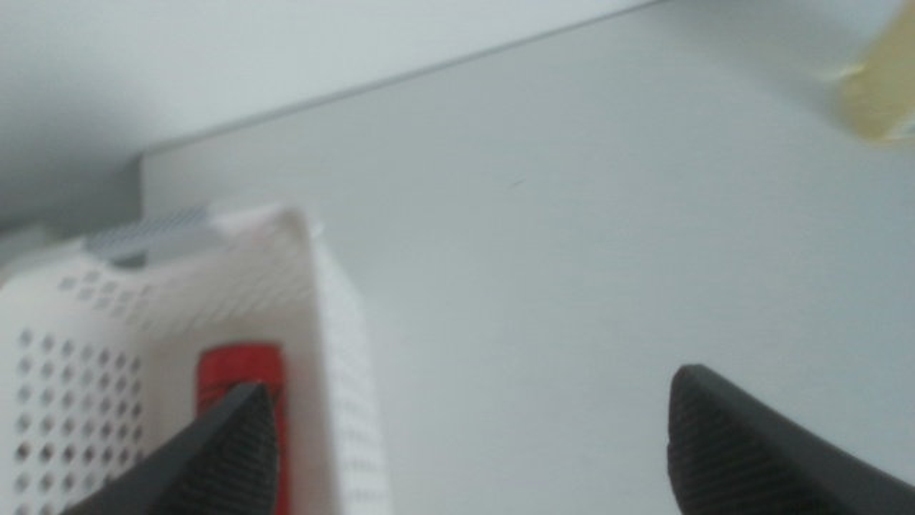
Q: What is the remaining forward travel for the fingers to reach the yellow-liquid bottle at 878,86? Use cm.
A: 34.9 cm.
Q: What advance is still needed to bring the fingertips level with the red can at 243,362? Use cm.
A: 27.5 cm.
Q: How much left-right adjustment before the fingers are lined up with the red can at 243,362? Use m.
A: 0.145 m to the left.
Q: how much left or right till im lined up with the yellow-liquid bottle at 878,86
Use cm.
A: 28.0 cm to the right.
